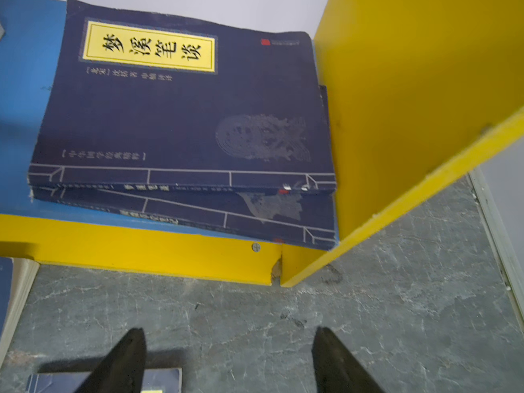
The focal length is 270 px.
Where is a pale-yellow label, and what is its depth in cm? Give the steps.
Position in the image: (117, 44)
Opposite edges: (85, 39), (215, 53)
Size in the image = √((215 − 85)² + (53 − 39)²) = 131 px
Real size ≈ 9.3 cm
Depth = focal length × real size / size in the image = 270 × 9.3 / 131 = 19.2 cm
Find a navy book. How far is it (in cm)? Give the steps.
Position in the image: (186, 103)
Opposite edges: (51, 92), (323, 104)
Size in the image = √((323 − 51)² + (104 − 92)²) = 272 px
Real size ≈ 18.3 cm
Depth = focal length × real size / size in the image = 270 × 18.3 / 272 = 18.2 cm
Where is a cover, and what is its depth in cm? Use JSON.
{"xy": [292, 218], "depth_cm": 16.7}
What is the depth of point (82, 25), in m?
0.194
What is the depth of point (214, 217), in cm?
16.2
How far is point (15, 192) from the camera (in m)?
0.167
